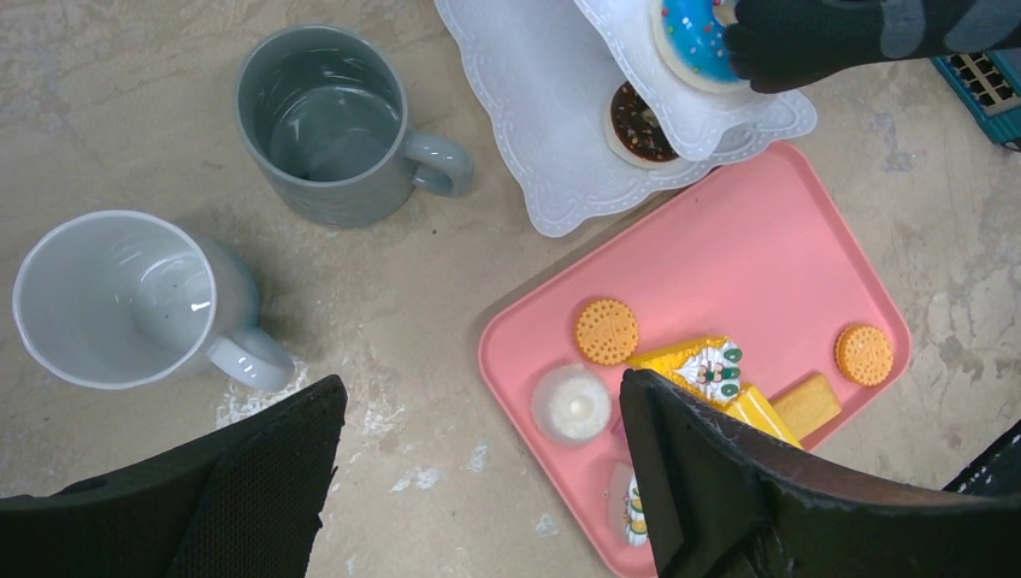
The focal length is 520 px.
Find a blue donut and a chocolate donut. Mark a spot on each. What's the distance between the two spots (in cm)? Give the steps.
Blue donut: at (691, 41), depth ~ 23.9 cm
Chocolate donut: at (638, 121), depth ~ 36.2 cm
Offset across the image ~ 0.6 cm
Depth offset = 36.2 - 23.9 = 12.3 cm
Distance = sqrt(offset across the image**2 + depth offset**2) = sqrt(0.6**2 + 12.3**2) = 12.3 cm
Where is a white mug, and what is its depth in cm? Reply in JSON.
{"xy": [113, 302], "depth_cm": 29.8}
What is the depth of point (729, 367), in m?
0.35
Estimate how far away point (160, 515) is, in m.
0.07
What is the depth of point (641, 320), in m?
0.38
